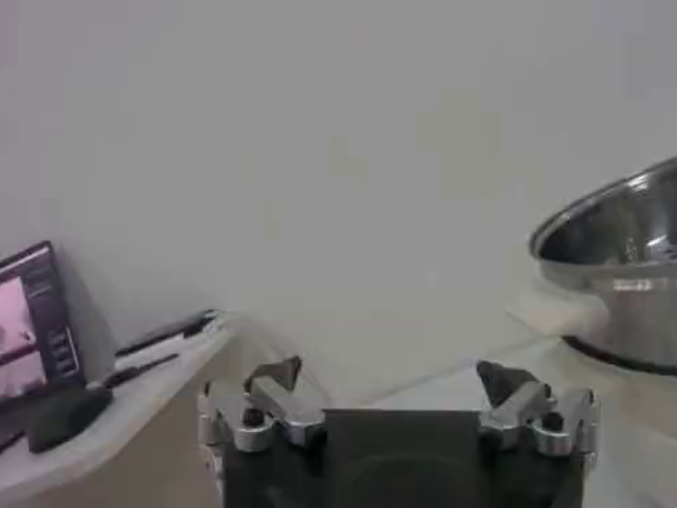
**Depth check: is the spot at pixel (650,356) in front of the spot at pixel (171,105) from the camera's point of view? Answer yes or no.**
yes

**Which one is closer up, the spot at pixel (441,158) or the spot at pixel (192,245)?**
the spot at pixel (441,158)

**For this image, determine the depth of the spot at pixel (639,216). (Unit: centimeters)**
about 43.4 centimetres

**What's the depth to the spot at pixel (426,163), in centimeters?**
about 65.5 centimetres

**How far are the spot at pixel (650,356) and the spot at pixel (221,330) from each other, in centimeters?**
about 58.7 centimetres

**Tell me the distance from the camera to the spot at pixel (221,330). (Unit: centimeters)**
about 71.8 centimetres

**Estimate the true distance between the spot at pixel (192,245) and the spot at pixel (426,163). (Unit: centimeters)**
about 39.6 centimetres

